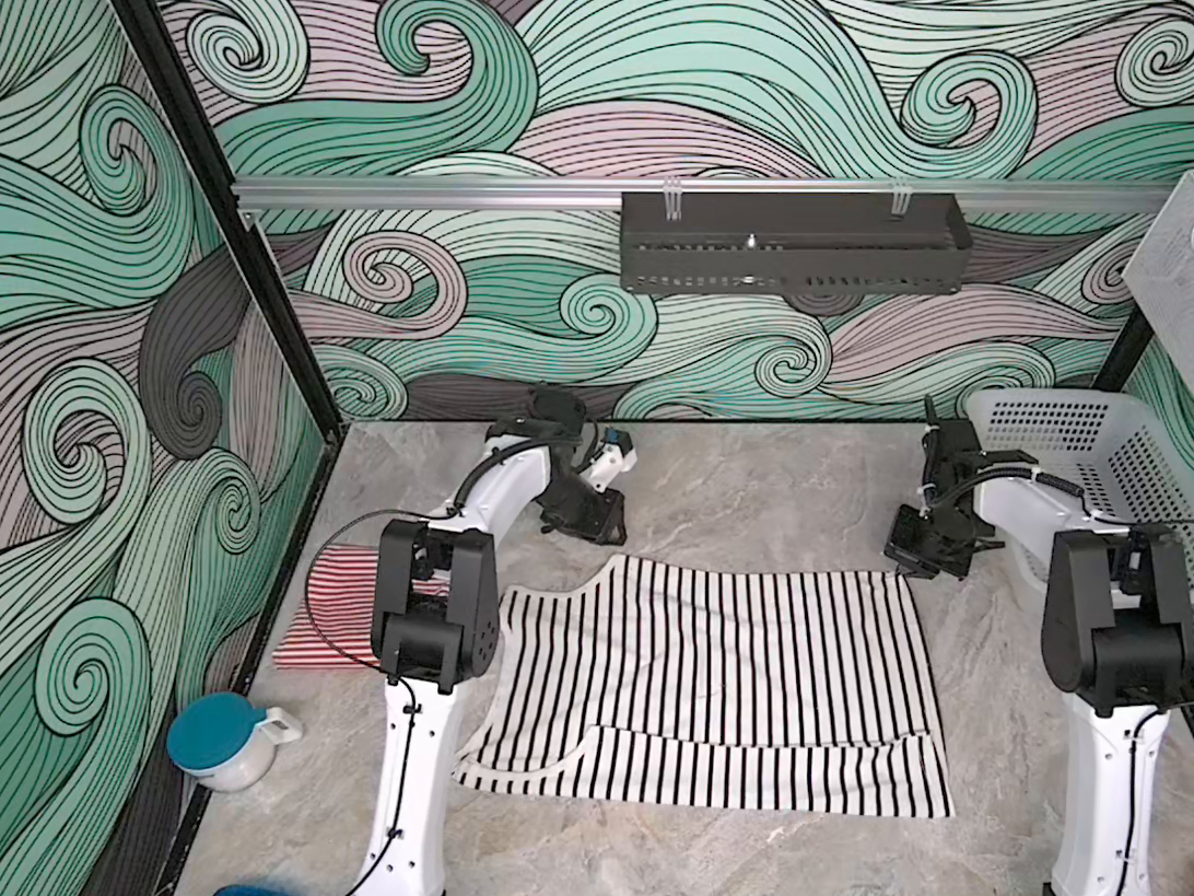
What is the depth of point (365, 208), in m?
1.01
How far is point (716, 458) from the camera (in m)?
1.20
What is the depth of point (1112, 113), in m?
0.92
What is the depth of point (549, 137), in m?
0.93
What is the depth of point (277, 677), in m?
0.96
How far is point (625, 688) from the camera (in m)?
0.95
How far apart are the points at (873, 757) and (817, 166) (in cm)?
69.5
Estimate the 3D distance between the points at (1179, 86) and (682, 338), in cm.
65.6
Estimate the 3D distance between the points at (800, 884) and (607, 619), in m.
0.38
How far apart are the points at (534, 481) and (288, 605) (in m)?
0.46
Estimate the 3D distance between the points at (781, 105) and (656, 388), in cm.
44.6
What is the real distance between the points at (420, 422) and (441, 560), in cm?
61.5
